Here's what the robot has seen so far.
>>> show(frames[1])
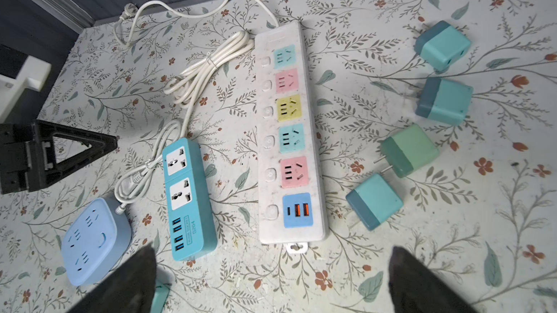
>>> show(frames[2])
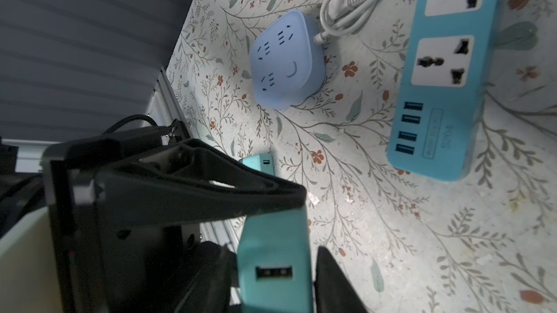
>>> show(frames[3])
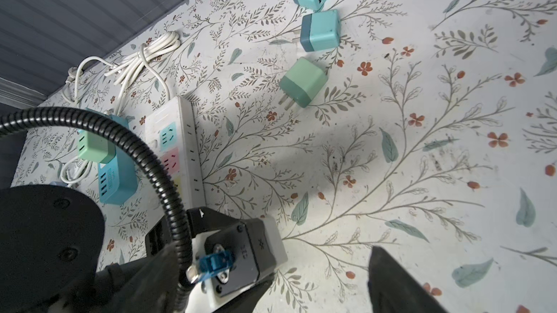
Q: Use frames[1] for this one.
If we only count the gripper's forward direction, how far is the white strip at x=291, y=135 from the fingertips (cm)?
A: 21.3 centimeters
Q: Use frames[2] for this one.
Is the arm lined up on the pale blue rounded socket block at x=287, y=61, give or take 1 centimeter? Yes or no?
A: no
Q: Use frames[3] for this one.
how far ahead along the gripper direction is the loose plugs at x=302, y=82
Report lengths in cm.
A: 21.4 centimeters
